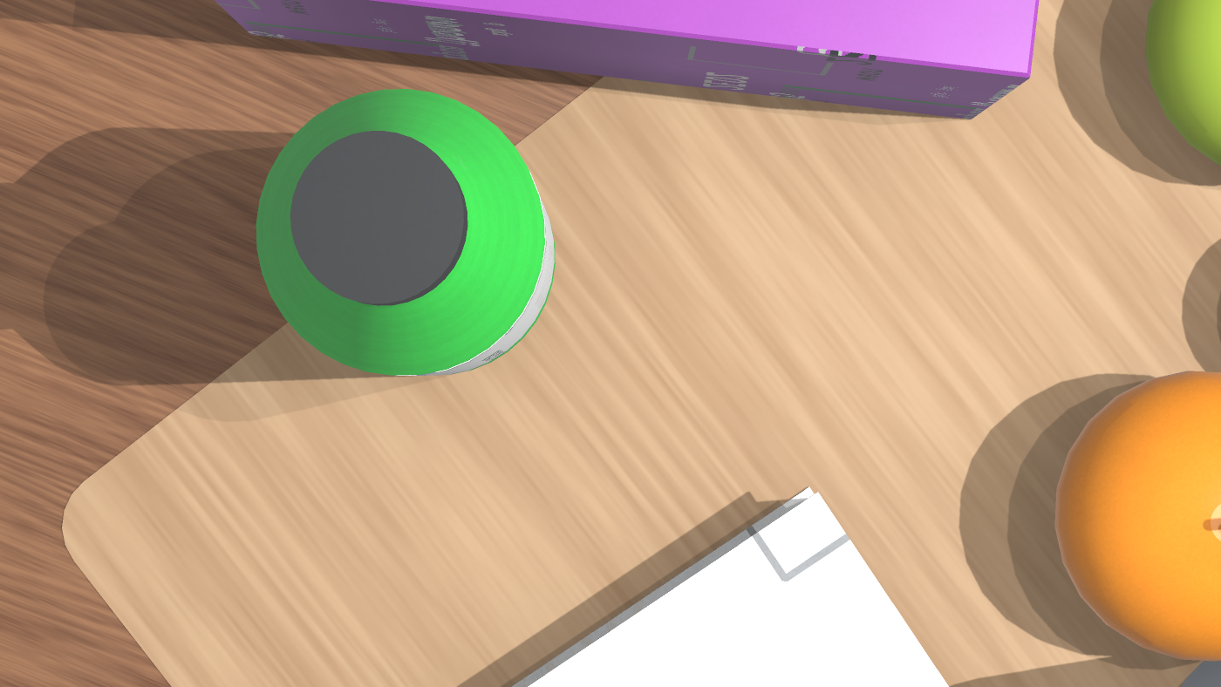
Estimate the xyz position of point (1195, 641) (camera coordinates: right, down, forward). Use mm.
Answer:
(125, 64, 581)

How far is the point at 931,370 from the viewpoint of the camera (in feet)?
2.062

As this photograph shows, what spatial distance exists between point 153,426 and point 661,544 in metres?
0.121

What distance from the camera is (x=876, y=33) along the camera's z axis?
539mm

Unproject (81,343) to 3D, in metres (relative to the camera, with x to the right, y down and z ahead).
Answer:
(-0.123, 0.000, 0.629)

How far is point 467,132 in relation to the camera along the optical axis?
506 mm

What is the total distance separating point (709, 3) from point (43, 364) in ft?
0.626

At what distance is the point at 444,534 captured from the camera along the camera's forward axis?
62.8 centimetres

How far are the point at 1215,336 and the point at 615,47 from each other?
163 millimetres

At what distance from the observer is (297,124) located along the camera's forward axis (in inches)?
24.79

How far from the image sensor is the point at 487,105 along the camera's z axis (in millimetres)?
630

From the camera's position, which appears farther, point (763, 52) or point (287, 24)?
point (287, 24)

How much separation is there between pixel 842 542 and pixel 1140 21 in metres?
0.142

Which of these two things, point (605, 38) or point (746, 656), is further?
point (746, 656)

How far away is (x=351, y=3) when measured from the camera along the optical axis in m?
0.548

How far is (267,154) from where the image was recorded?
2.066 ft

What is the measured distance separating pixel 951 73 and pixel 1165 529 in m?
0.108

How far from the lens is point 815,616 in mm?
601

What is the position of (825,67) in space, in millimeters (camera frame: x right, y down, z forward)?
(45, -57, 562)

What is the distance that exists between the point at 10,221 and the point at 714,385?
0.552 feet
